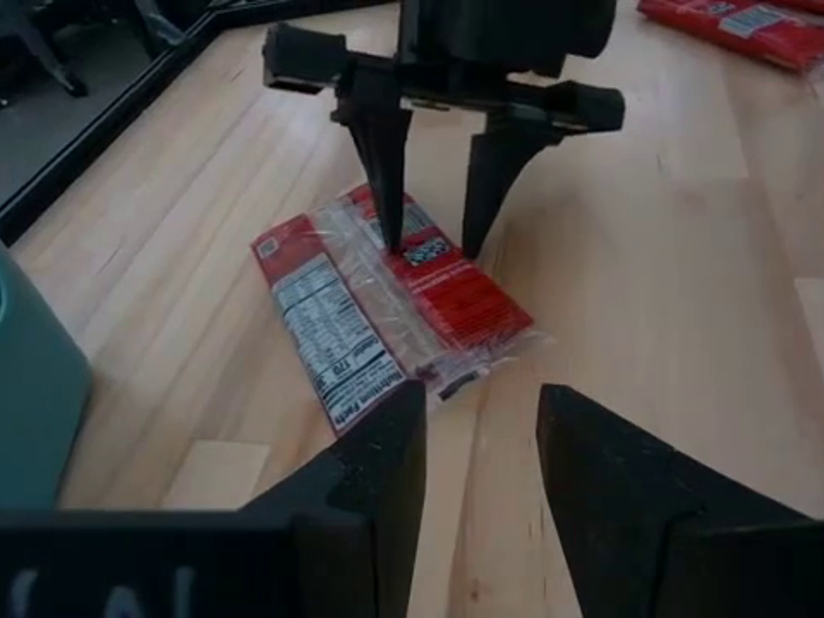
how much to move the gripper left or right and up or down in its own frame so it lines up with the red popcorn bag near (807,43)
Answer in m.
Shift 0.223m to the right and 0.098m up.
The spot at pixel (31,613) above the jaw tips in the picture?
No.
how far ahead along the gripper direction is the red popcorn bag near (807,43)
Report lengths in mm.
Looks like 292mm.
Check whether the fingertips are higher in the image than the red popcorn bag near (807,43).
No.
